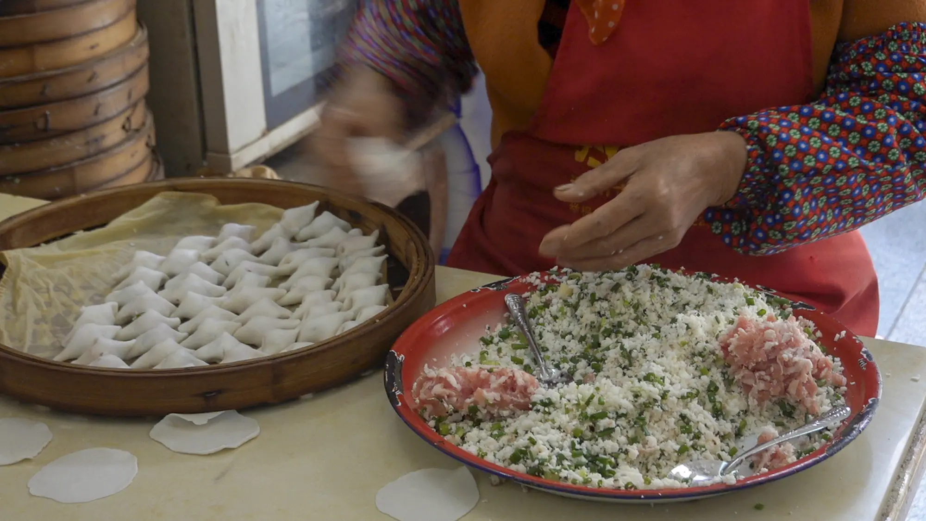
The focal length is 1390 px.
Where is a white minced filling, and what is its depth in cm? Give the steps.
Position in the image: (627, 382)
Endpoints: (429, 421), (838, 362)
Apparent size = √((838 - 429)² + (421 - 362)²) = 413 px
Actual size ≈ 32.2 cm
Depth = focal length · actual size / apparent size = 1390 · 32.2 / 413 = 108.4 cm
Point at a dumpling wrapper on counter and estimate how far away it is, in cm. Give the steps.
Position in the image: (204, 432)
Endpoints: (149, 435), (259, 429)
Apparent size = √((259 - 149)² + (435 - 429)²) = 110 px
Actual size ≈ 8.9 cm
Depth = focal length · actual size / apparent size = 1390 · 8.9 / 110 = 112.5 cm
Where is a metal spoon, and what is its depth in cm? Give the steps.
Position in the image: (731, 466)
Endpoints: (672, 477), (850, 411)
Apparent size = √((850 - 672)² + (477 - 411)²) = 190 px
Actual size ≈ 14.0 cm
Depth = focal length · actual size / apparent size = 1390 · 14.0 / 190 = 102.4 cm
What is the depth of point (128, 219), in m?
1.462
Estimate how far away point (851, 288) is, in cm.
138.1
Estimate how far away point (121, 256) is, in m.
1.415
